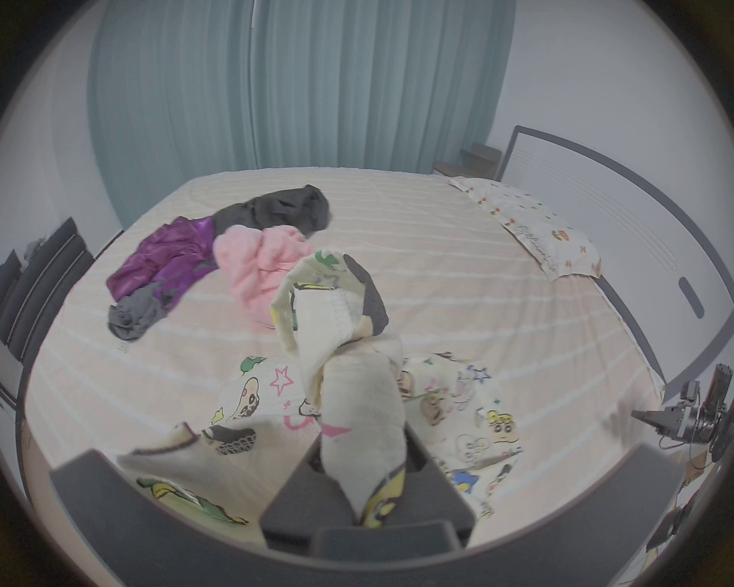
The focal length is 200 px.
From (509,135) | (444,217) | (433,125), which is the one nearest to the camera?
(444,217)

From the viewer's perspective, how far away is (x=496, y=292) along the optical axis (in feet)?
1.241

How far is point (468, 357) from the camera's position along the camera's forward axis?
27.4cm

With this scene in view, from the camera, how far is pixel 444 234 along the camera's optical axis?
526mm

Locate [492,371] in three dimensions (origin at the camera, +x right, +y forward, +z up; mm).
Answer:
(195, 260, -119)

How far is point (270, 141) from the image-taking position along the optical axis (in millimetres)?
1017

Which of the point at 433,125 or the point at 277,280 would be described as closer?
the point at 277,280

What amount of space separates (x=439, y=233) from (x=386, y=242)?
0.568 ft

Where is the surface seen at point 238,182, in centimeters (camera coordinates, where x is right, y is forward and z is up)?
(-60.8, 76.7, 53.1)

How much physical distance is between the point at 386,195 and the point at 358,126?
0.778 metres

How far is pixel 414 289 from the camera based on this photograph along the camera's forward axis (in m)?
0.363

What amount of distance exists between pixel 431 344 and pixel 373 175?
91.4 cm

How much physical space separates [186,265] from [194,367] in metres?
0.217

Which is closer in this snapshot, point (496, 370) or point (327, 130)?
point (496, 370)

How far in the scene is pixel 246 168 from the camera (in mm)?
1103

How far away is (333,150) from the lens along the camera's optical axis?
112.8 centimetres

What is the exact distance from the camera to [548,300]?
378 millimetres

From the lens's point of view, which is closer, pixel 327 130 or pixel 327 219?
pixel 327 219

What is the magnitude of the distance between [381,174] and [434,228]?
59.0 cm

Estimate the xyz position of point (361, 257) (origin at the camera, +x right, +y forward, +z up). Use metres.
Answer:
(-0.009, 0.417, 0.078)

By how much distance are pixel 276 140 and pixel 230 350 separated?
1380 mm

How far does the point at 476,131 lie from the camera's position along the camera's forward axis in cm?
109.3

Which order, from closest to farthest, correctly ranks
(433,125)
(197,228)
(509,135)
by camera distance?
(197,228) → (509,135) → (433,125)
